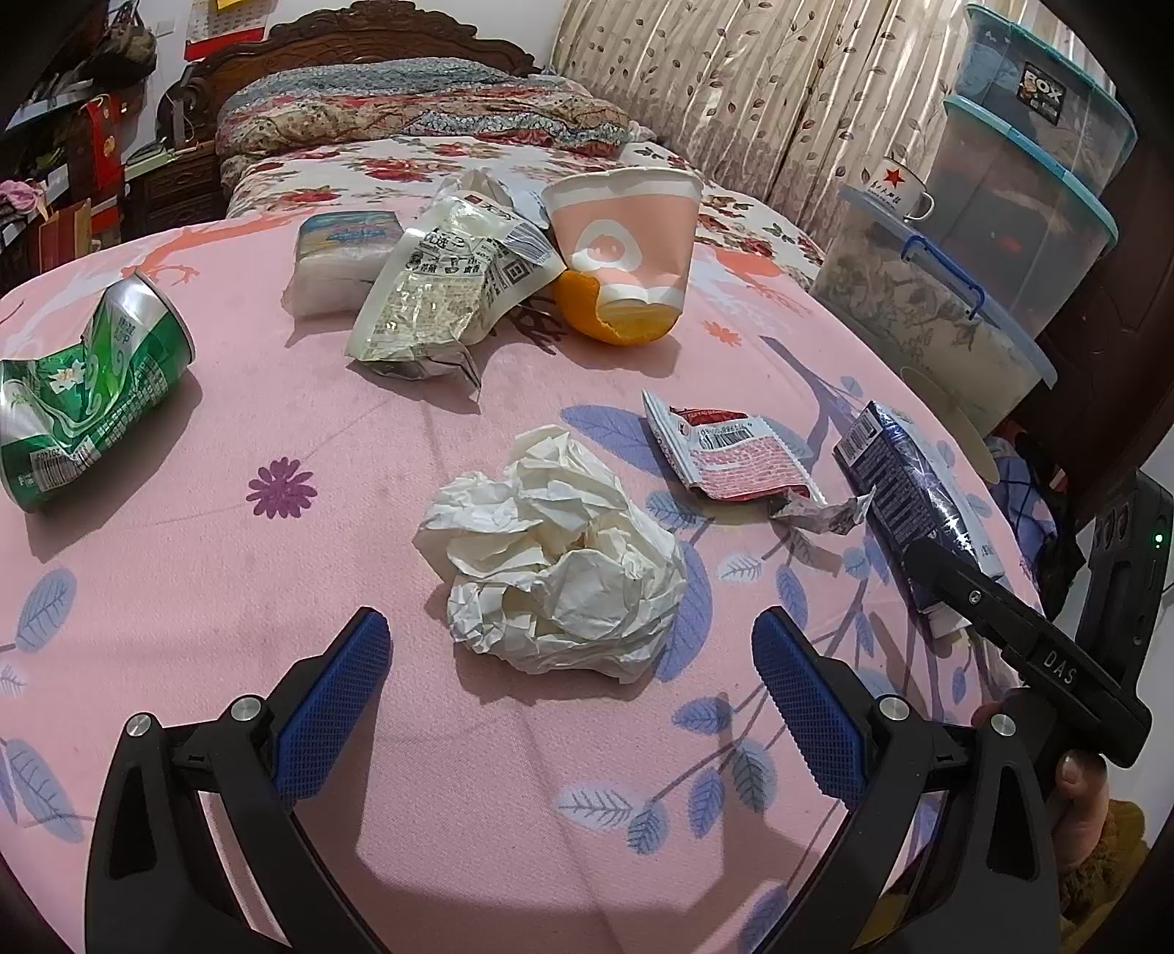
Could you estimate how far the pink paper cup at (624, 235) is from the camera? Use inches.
8.3
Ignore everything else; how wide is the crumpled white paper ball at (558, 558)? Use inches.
2.0
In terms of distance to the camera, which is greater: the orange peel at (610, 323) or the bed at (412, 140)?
bed
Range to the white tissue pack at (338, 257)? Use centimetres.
17.3
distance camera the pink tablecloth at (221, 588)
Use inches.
4.1
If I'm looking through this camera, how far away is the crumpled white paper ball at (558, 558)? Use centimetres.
10.9
